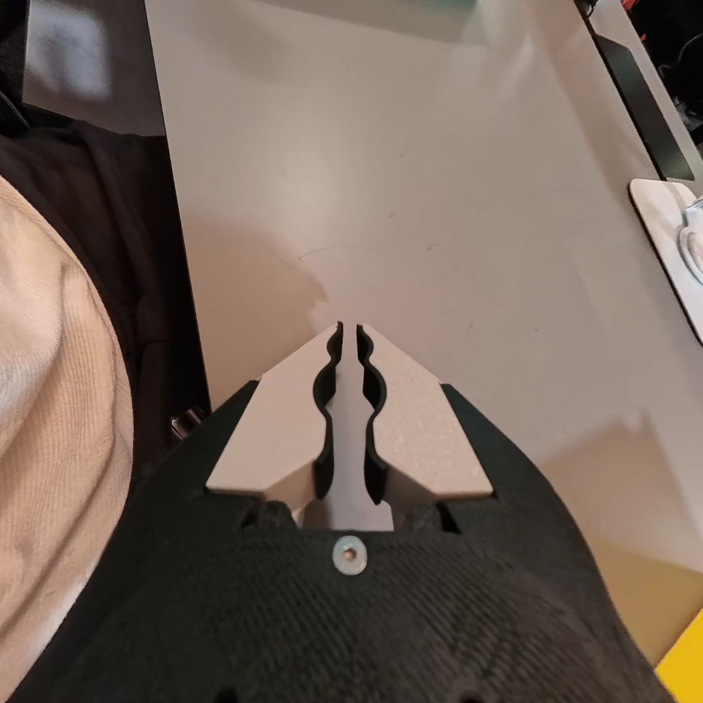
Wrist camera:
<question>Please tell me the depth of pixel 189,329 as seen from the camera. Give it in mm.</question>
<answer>211 mm</answer>
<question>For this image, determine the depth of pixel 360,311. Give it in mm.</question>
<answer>184 mm</answer>
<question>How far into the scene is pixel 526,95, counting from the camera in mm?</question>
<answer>326 mm</answer>
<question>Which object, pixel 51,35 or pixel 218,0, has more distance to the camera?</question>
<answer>pixel 51,35</answer>
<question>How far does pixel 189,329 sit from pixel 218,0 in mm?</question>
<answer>230 mm</answer>
